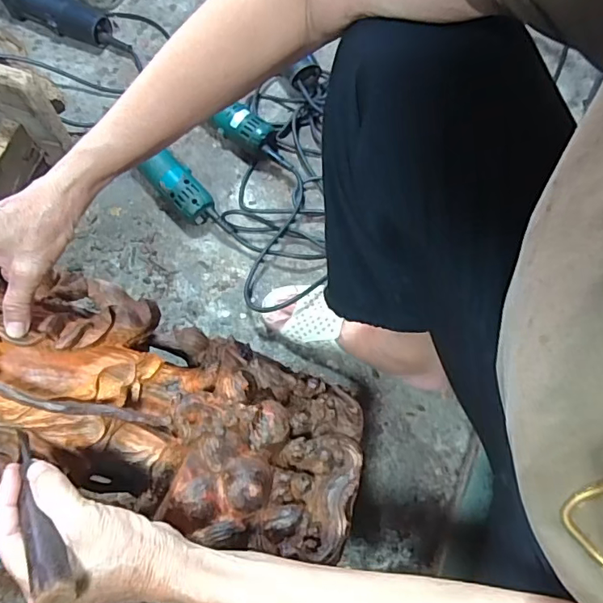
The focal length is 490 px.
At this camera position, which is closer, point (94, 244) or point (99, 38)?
point (94, 244)

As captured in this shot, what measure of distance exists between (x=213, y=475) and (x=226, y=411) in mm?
51

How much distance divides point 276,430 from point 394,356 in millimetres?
195

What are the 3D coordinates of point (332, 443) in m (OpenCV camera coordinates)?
(0.025, 0.124, 0.445)

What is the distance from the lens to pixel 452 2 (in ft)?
0.780

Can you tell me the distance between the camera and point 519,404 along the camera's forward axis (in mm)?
250

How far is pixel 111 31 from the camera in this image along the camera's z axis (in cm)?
81.0

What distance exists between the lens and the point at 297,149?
0.767 m

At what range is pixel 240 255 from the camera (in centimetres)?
70.9

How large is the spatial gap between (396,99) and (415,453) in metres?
0.456

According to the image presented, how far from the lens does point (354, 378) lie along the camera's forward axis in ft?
2.129

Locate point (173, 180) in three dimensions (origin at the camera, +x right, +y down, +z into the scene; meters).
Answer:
(-0.182, -0.171, 0.674)

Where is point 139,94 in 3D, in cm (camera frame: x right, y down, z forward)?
(-11.1, -14.2, 32.1)

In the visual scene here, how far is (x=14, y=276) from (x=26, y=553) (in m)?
0.189

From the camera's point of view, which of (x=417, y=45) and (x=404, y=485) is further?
(x=404, y=485)

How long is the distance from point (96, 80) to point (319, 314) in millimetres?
566

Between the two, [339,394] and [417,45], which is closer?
[417,45]

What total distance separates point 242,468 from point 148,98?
288mm

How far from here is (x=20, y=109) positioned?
1.756ft

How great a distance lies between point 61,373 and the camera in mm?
401

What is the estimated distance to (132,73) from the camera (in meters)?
0.822

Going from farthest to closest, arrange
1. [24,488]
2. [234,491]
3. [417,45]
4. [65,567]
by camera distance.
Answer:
[234,491], [24,488], [65,567], [417,45]

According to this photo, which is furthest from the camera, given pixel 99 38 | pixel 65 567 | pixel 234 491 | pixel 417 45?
pixel 99 38
